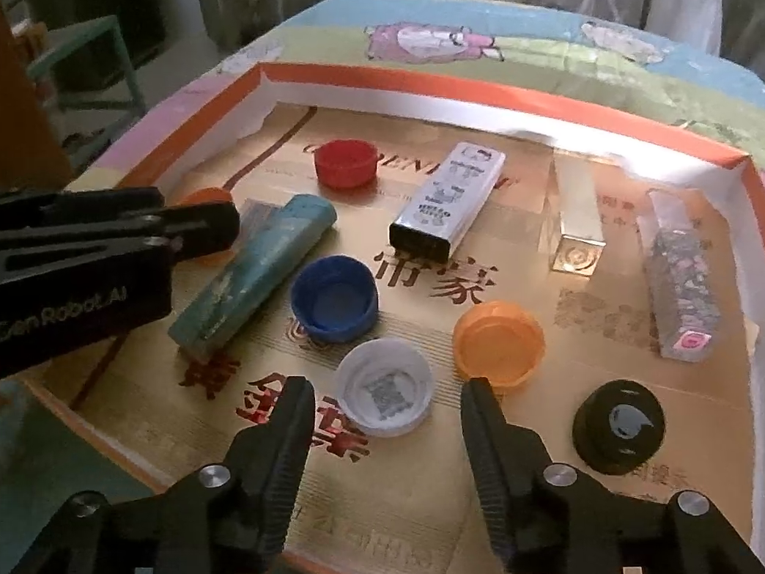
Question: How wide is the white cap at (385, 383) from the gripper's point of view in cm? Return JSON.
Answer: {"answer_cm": 3.1}

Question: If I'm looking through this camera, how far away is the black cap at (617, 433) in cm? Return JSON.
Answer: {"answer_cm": 11.7}

